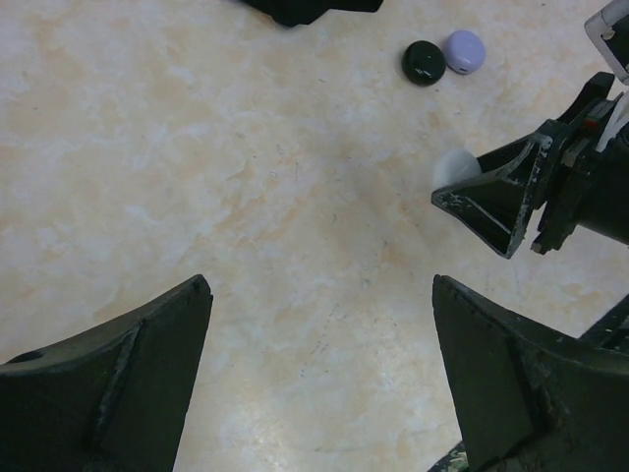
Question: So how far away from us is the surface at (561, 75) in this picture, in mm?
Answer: I'd say 482 mm.

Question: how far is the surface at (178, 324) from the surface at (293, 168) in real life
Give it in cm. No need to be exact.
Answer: Looks like 26 cm.

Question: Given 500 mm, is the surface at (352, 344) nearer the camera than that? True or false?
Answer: true

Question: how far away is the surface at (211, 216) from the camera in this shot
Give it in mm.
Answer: Close to 325 mm.

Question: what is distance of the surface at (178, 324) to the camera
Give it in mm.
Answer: 116 mm from the camera.

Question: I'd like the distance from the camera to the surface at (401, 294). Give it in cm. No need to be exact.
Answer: It's roughly 36 cm from the lens.

